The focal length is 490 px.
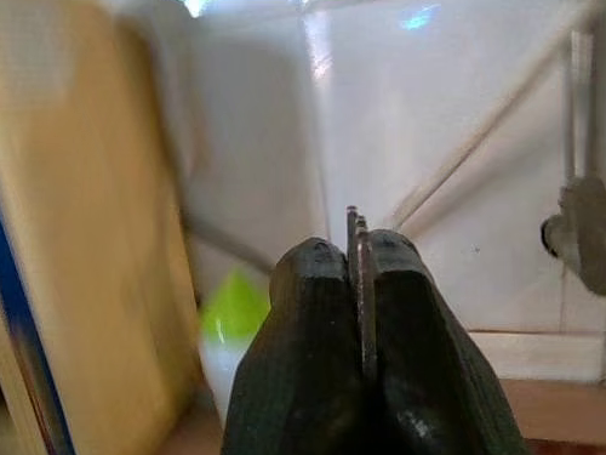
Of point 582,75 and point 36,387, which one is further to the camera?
point 582,75

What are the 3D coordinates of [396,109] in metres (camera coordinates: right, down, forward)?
(0.066, -0.082, 0.335)

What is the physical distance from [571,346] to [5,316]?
360 mm

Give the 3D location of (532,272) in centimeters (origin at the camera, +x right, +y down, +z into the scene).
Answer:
(16.2, 3.1, 33.9)

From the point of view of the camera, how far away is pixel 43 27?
0.748 ft

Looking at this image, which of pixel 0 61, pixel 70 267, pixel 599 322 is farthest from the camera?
pixel 599 322

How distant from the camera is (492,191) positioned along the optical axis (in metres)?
0.33

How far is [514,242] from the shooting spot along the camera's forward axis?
0.34 metres

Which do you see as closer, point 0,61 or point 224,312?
point 0,61

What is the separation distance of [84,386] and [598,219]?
28.9cm

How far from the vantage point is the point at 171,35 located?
35.9 centimetres

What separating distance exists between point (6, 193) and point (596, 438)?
0.36m

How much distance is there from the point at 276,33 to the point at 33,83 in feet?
0.58

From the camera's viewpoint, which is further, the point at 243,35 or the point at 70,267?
the point at 243,35

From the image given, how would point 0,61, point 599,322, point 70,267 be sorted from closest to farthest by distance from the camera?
point 0,61 < point 70,267 < point 599,322

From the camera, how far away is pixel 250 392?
2.38 inches

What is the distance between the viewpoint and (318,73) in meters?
0.34

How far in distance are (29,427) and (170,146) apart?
204 mm

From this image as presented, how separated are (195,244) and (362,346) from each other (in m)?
0.34

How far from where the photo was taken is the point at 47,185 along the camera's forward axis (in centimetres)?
23.3

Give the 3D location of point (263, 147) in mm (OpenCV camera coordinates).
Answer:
(-30, -61, 367)

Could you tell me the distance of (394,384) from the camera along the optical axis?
5.8 cm

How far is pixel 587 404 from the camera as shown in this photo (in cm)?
32.9
